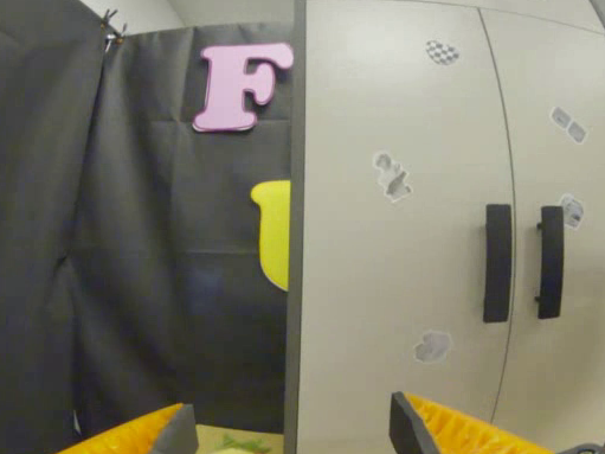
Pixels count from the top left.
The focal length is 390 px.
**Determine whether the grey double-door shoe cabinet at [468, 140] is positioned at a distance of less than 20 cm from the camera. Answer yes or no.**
no

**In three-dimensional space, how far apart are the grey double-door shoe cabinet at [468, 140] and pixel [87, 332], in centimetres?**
98.6 cm

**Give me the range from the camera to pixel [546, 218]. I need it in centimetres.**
36.4 cm

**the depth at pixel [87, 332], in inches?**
33.6 in

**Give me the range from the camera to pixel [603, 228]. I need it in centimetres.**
37.6 cm

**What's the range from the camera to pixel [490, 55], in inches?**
16.2 in

